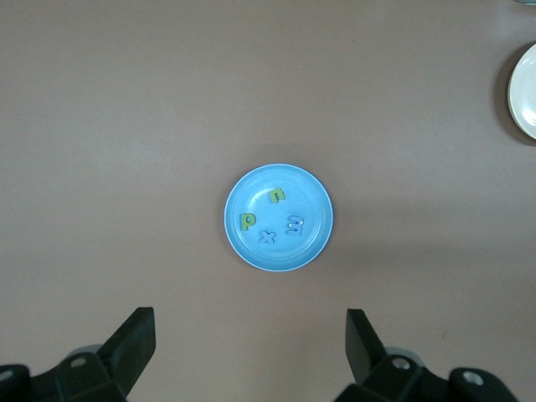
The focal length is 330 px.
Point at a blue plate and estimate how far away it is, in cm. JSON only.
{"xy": [278, 218], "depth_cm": 61.5}
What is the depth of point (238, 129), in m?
0.605
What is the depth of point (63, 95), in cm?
58.8
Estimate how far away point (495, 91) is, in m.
0.616
